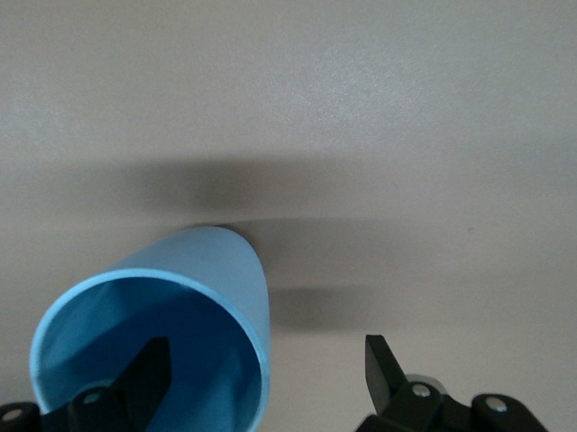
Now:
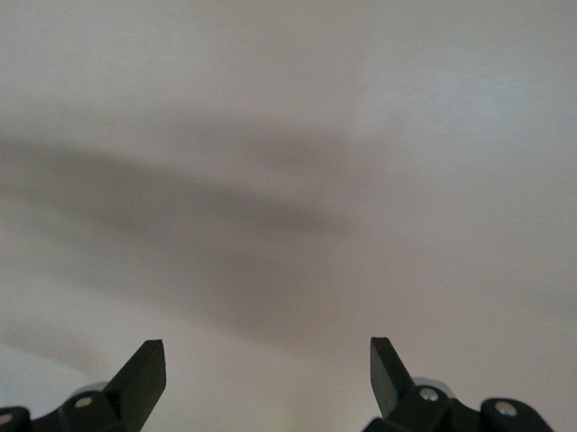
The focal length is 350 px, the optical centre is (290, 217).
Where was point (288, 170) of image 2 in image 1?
out of view
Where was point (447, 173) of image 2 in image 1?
[104, 159]
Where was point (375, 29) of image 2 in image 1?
out of view
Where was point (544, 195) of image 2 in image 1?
[280, 153]
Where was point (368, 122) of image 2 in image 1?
out of view
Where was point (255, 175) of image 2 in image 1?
out of view
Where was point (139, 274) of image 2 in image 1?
out of view
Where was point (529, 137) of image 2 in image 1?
[209, 53]
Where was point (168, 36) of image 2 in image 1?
out of view
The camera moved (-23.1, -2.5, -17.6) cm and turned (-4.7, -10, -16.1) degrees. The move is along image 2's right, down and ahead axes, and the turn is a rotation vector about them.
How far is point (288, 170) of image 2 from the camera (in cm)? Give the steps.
In image 1: out of view, so can't triangulate
Depth by eye ≈ 43.1 cm
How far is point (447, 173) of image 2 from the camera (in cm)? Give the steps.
In image 1: (104, 159)
Lens distortion: small
Corrected for the turn = (104, 159) rotated by (4.7, 10, 16.1) degrees = (198, 95)
Parallax in x = 198 - 447 = -249 px
Pixels from centre = 198 - 290 = -92 px
Depth = (focal length × move right - pixels from centre × move ahead) / parallax = (350 × (-23.1) - (-92) × (-17.6)) / (-249) = (-8085 - 1619.2) / (-249) = -9704.2 / (-249) = 39.0 cm
